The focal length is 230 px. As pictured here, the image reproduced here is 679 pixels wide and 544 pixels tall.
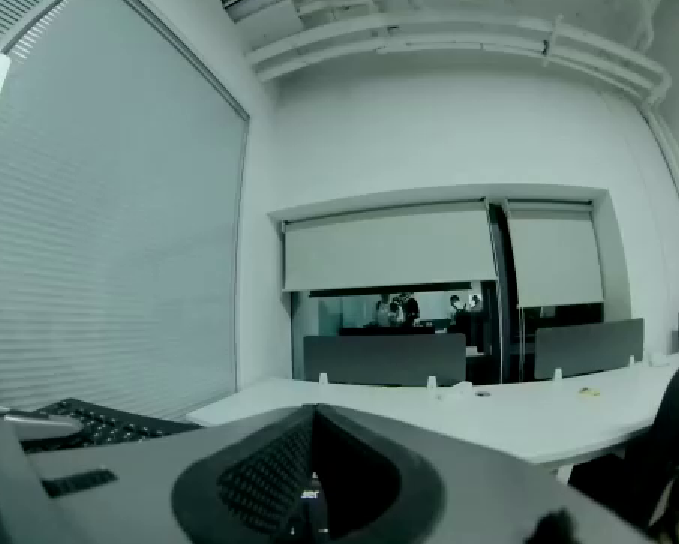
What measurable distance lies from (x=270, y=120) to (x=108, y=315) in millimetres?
1690

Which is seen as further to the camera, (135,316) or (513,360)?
(513,360)

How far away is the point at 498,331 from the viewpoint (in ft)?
4.005

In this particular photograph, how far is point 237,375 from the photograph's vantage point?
3.248ft

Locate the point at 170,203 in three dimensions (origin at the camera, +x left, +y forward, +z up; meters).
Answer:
(0.656, 0.743, 0.288)

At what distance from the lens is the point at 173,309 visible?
0.717 m

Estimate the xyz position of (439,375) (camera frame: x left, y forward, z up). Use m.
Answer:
(-0.485, 0.974, -0.478)

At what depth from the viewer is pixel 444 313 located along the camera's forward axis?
1616 millimetres

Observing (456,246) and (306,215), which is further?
(306,215)

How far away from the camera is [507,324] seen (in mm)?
1159

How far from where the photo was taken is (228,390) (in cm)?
92.7

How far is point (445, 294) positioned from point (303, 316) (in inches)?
44.59

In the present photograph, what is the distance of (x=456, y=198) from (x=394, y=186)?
388mm

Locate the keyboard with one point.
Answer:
(87,426)

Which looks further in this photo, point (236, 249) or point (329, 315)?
point (329, 315)

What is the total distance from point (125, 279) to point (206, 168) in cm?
65.7

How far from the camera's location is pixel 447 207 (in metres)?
1.305

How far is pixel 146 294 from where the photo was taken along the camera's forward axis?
617mm
